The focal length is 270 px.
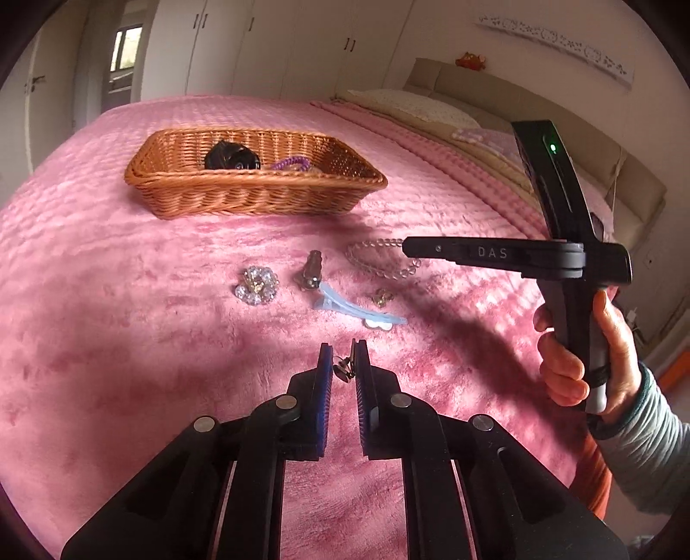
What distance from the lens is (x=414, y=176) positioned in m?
0.57

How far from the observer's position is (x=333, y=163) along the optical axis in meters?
0.38

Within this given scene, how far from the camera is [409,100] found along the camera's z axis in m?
1.10

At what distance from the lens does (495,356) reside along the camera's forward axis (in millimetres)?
215

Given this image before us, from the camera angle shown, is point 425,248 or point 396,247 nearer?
point 425,248

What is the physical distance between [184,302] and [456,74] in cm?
198.0

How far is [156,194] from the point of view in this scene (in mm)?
185

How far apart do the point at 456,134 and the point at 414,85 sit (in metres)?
1.08

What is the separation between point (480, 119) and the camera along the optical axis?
4.012ft

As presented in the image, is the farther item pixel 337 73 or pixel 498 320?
pixel 337 73

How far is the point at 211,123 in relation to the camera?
51.5 centimetres

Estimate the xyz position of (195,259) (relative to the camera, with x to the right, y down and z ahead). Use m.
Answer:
(-0.125, -0.022, 0.196)

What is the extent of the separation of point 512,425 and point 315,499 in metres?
0.16

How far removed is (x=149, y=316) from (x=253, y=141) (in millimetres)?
303

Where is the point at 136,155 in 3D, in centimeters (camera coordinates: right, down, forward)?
(-21.8, -13.6, 18.8)

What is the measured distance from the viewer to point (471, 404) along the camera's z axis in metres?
0.17

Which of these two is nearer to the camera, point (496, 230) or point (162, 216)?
point (162, 216)

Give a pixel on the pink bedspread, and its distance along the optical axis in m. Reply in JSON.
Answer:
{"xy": [129, 323], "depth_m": 0.135}

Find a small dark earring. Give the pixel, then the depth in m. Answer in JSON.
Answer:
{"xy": [344, 369], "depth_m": 0.127}
